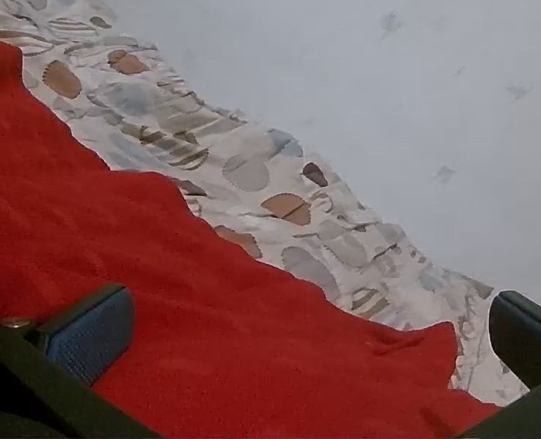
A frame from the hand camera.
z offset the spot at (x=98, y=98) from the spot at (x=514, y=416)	57 centimetres.
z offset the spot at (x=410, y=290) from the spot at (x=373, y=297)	9 centimetres.
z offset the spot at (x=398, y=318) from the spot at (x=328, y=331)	25 centimetres.
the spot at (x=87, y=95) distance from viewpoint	62 centimetres.
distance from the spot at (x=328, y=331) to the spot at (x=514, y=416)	23 centimetres.
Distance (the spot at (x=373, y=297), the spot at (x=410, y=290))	11 centimetres.
